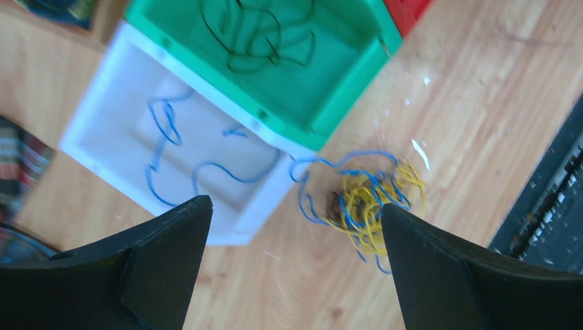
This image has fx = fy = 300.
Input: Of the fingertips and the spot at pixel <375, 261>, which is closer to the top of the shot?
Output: the fingertips
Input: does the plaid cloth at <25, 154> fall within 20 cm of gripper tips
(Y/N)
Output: N
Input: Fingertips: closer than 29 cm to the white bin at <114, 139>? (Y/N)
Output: Y
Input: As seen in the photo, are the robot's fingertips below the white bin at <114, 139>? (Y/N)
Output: Y
